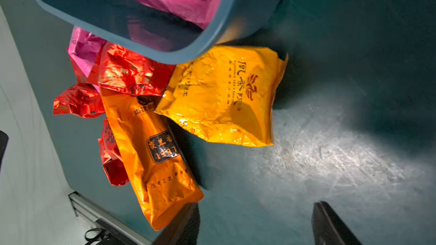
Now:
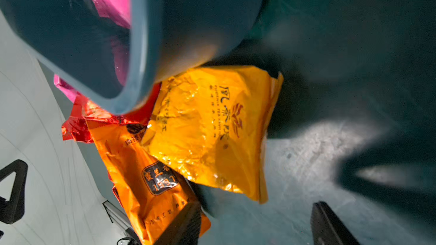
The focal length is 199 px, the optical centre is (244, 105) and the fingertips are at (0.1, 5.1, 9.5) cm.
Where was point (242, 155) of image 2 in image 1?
[255, 114]
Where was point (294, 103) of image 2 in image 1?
[293, 80]
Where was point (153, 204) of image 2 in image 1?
[155, 171]
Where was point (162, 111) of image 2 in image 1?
[184, 80]
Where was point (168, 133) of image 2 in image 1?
[188, 98]
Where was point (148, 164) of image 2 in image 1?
[153, 134]
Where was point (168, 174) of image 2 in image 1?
[171, 144]
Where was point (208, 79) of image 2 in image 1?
[228, 55]
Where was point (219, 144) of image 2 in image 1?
[232, 108]
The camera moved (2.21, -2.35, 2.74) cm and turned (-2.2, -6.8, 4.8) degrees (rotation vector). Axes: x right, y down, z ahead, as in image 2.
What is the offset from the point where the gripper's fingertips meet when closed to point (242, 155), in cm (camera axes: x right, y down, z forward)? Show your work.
Same point in image 1: (255, 114)
Lens distortion: small
Corrected for the turn = (255, 114) rotated by (2.2, 6.8, -4.8) degrees = (279, 104)
Parallax in y = 104 − 155 = -51 px
Pixels from centre = 104 − 105 = -1 px
Depth = (focal length × move down − pixels from centre × move ahead) ÷ parallax = (199 × (-2.35) − (-1) × 2.74) ÷ (-51) = (-467.65 − (-2.74)) ÷ (-51) = -464.91 ÷ (-51) = 9.1 cm
Right of the camera ≈ -0.1 cm
Down from the camera ≈ 2.1 cm
From the fingertips = (right, down, depth) − fingertips = (-0.1, 2.1, 9.1) − (0.1, 5.1, 9.5) = (-0.2, -3.0, -0.4) cm
Between the fingers? no
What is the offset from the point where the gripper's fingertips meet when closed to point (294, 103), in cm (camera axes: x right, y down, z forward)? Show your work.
Same point in image 1: (293, 80)
Lens distortion: small
Corrected for the turn = (293, 80) rotated by (2.2, 6.8, -4.8) degrees = (317, 66)
Parallax in y = 66 − 103 = -37 px
Pixels from centre = 66 − 105 = -39 px
Depth = (focal length × move down − pixels from centre × move ahead) ÷ parallax = (199 × (-2.35) − (-39) × 2.74) ÷ (-37) = (-467.65 − (-106.86)) ÷ (-37) = -360.79 ÷ (-37) = 9.8 cm
Right of the camera = (x − centre x) × depth ÷ focal length = (294 − 244) × 9.8 ÷ 199 = 2.5 cm
Down from the camera = (y − centre y) × depth ÷ focal length = (103 − 105) × 9.8 ÷ 199 = -0.1 cm
From the fingertips = (right, down, depth) − fingertips = (2.5, -0.1, 9.8) − (0.1, 5.1, 9.5) = (2.4, -5.2, 0.3) cm
Between the fingers? no
